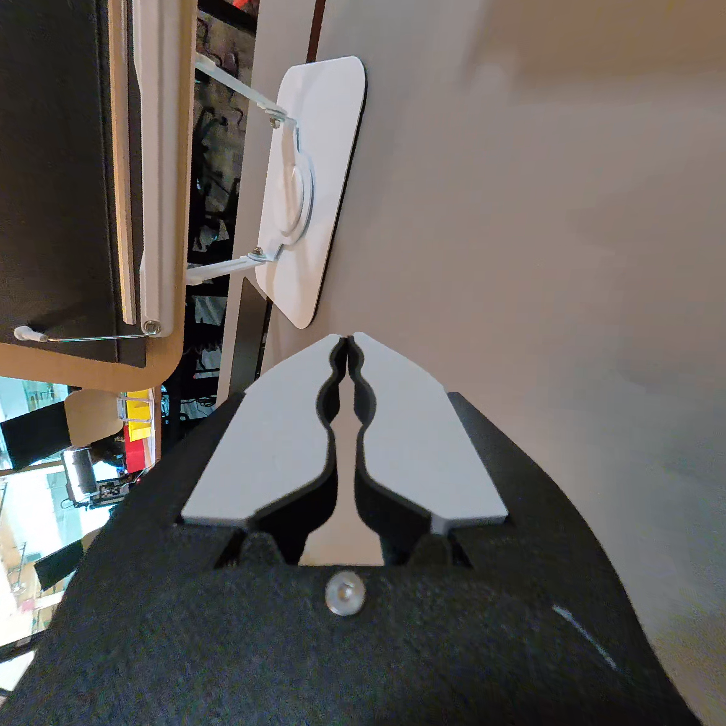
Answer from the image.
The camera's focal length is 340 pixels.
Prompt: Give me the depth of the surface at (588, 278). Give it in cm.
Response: 15 centimetres

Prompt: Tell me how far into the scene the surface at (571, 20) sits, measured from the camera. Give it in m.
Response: 0.15 metres

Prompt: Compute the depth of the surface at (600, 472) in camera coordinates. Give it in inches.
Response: 6 inches

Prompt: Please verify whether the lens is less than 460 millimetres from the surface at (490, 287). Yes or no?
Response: yes

